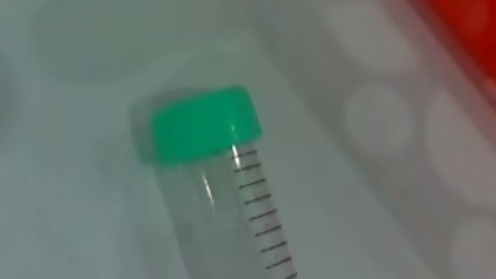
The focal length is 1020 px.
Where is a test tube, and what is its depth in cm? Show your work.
Location: (219, 199)
Edge pixels: (190, 273), (288, 245)
Span in the image = √((288 − 190)² + (273 − 245)²) = 102 px
True span ≈ 2.0 cm
Distance = focal length × true span ÷ span in the image = 1020 × 2.0 ÷ 102 = 20.0 cm
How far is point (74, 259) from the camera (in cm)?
19.1
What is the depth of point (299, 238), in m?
0.206
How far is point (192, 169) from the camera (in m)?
0.203
